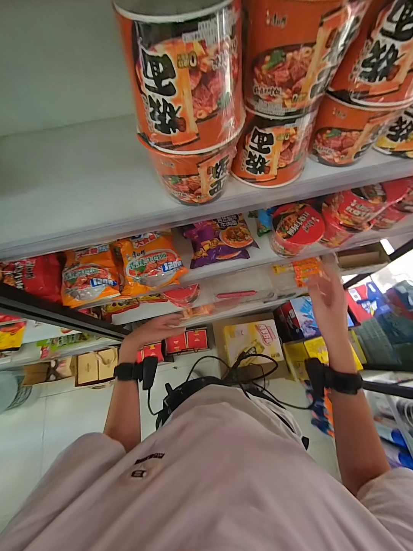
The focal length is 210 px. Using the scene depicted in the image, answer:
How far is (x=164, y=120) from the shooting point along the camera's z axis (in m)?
0.237

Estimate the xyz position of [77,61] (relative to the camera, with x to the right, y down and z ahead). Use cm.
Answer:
(-34.5, -57.5, 57.0)

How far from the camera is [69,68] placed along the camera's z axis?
1.860ft

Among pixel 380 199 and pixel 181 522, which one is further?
pixel 380 199

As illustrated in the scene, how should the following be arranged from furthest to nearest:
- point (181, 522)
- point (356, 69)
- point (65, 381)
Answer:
point (65, 381), point (356, 69), point (181, 522)

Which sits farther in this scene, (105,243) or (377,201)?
(105,243)

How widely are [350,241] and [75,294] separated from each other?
821 mm

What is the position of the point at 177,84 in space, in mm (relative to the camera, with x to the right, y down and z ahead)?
(-28, -185, 206)

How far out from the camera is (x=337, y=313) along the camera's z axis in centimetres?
41.5

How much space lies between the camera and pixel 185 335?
4.355ft

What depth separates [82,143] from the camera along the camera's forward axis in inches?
25.94

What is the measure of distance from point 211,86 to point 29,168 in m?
0.584

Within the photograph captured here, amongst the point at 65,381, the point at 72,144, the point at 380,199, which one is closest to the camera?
the point at 380,199

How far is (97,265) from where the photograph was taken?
57.7 cm

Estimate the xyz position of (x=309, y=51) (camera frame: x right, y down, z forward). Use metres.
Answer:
(0.106, -0.231, 0.220)

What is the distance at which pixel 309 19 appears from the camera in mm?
198

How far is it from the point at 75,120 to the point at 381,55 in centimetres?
72.7

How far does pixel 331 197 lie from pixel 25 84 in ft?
2.671

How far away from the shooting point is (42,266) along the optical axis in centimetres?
56.2

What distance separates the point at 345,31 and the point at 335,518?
0.492 m

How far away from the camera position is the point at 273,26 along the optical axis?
0.209m

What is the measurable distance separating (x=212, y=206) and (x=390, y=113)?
0.933ft
